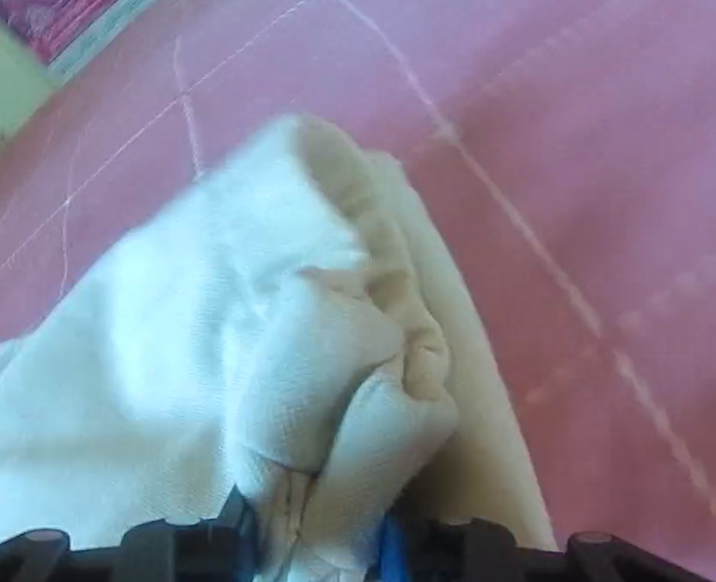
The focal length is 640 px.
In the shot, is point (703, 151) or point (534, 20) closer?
point (703, 151)

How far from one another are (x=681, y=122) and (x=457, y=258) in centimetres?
9.9

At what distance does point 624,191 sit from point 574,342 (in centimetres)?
6.1

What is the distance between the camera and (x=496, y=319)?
20.4 centimetres

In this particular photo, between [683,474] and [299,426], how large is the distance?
9.5 cm

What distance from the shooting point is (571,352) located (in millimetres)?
180

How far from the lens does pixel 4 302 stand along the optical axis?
1.845 feet

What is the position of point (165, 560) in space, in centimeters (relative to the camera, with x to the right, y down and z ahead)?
(-2.6, 3.6, 7.9)

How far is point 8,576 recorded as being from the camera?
7.4 centimetres

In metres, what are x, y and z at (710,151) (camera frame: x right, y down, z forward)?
(0.119, -0.049, 0.192)

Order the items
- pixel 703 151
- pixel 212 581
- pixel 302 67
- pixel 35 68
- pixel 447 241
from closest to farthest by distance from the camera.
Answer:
pixel 212 581
pixel 703 151
pixel 447 241
pixel 302 67
pixel 35 68

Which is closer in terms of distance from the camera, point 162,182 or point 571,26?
point 571,26

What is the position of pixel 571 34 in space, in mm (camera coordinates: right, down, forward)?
(103, -125, 283)

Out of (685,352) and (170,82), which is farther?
(170,82)

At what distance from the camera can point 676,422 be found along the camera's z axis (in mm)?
148

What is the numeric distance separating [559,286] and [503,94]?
0.123 m

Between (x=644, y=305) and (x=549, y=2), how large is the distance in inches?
8.37

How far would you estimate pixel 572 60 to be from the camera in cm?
26.9

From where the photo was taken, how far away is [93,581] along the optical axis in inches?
3.20

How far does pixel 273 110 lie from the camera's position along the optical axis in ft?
1.407

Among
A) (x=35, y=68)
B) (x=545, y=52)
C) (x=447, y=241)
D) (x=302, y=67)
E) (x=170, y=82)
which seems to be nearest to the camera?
(x=447, y=241)

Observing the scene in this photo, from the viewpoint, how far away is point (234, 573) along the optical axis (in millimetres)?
95

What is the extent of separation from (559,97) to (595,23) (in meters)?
0.058
